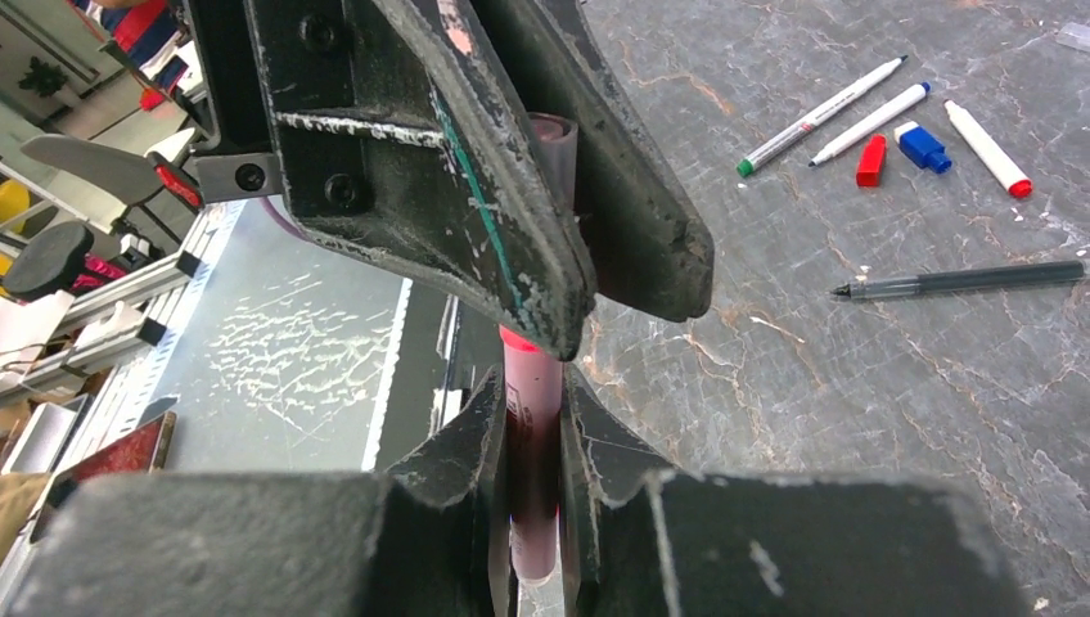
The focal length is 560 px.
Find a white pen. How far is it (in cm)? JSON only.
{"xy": [914, 95], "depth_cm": 34.8}
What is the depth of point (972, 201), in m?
0.301
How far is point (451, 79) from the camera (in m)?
0.074
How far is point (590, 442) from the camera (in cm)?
9.1
